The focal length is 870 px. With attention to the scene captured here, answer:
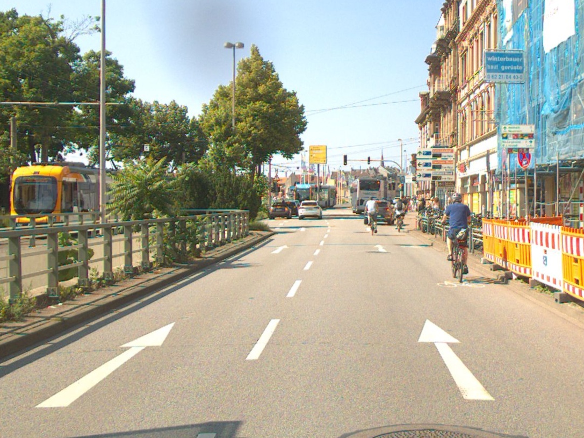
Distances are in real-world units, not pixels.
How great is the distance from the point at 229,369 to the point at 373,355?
154cm

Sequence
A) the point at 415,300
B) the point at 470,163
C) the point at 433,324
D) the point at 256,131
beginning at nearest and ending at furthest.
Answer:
the point at 433,324, the point at 415,300, the point at 470,163, the point at 256,131

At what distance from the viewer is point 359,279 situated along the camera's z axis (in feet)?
58.7

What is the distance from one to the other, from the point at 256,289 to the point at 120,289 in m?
2.42

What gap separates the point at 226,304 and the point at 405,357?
216 inches

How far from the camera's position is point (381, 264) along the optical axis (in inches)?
880

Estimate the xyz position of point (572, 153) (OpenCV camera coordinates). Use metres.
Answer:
(7.82, -1.74, 23.63)

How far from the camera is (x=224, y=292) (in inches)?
627

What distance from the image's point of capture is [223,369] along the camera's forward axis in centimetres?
840

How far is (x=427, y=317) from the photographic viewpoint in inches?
474

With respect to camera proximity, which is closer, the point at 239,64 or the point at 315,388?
the point at 315,388

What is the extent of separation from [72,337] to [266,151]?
6284cm

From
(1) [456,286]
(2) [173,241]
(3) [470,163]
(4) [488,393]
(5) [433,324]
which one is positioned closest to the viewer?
(4) [488,393]

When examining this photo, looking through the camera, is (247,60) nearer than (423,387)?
No

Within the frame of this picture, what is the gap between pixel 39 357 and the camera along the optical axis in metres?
9.54

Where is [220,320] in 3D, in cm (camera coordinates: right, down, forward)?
(-97, 131, 1201)

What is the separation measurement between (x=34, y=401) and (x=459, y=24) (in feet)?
198

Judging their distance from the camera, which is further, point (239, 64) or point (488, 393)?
point (239, 64)

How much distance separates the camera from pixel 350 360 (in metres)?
8.69

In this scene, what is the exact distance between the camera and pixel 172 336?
10.6 metres

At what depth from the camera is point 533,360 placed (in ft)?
28.7

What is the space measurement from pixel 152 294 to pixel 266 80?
192 ft

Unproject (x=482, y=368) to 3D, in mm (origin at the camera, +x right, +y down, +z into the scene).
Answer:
(1833, 1371, 8242)
